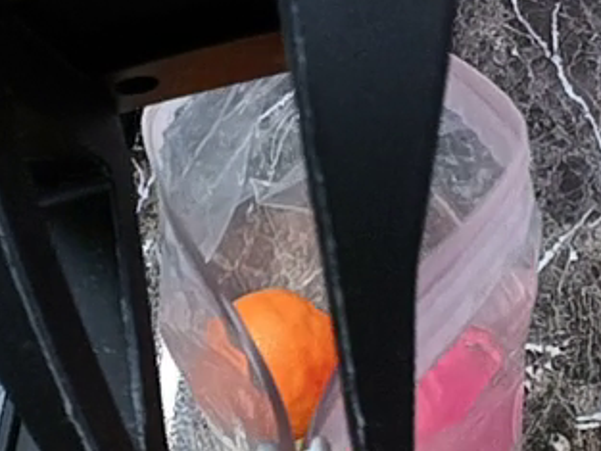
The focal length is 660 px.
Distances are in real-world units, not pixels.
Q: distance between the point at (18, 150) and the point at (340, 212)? Approx. 36 millimeters
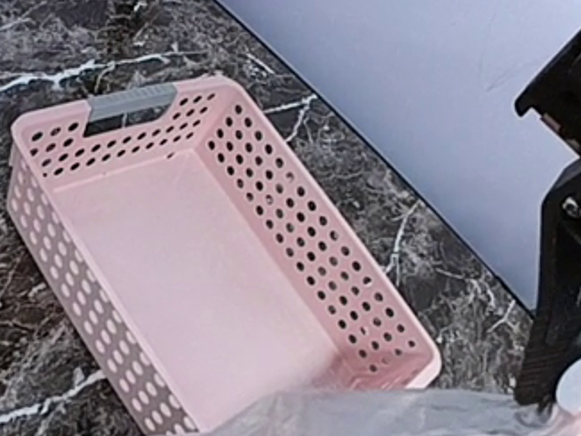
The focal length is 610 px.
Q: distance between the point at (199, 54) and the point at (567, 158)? Approx. 436 millimeters
